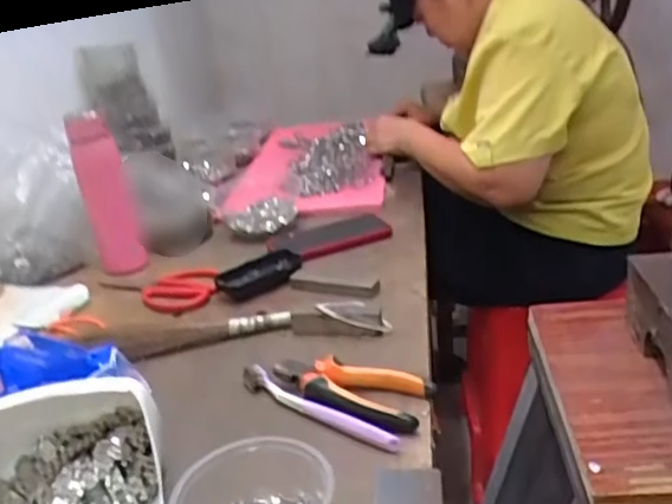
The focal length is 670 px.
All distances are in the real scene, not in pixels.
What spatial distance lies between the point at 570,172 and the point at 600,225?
121mm

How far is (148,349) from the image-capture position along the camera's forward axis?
28.26 inches

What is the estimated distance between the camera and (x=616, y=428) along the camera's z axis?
1.891 feet

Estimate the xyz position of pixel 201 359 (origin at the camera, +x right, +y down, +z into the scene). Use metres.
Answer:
(-0.138, 0.110, 0.688)

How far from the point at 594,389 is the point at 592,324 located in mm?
121

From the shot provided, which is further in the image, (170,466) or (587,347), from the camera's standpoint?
(587,347)

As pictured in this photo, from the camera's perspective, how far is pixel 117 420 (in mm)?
537

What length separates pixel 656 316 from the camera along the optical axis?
621 mm

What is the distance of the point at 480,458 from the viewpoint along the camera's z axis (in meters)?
1.361

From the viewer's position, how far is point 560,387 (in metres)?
0.633

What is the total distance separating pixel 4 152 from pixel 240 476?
2.046ft

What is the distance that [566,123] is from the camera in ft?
3.522

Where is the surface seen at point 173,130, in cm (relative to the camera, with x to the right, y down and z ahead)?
(-32.1, -23.9, 131.8)

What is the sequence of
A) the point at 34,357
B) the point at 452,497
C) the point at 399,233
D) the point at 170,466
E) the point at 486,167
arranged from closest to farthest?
the point at 170,466
the point at 34,357
the point at 399,233
the point at 486,167
the point at 452,497

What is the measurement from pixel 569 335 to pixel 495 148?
16.28 inches

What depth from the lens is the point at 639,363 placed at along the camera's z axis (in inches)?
25.99

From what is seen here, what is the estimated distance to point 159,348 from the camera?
0.719 meters

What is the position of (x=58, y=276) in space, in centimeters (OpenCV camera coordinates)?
(-37.9, 3.3, 91.3)

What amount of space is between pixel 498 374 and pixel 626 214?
0.382 meters

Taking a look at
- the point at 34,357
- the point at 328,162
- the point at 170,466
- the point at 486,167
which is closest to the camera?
the point at 170,466

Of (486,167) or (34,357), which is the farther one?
(486,167)

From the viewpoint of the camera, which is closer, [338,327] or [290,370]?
[290,370]

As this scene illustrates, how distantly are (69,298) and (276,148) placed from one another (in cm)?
67.7
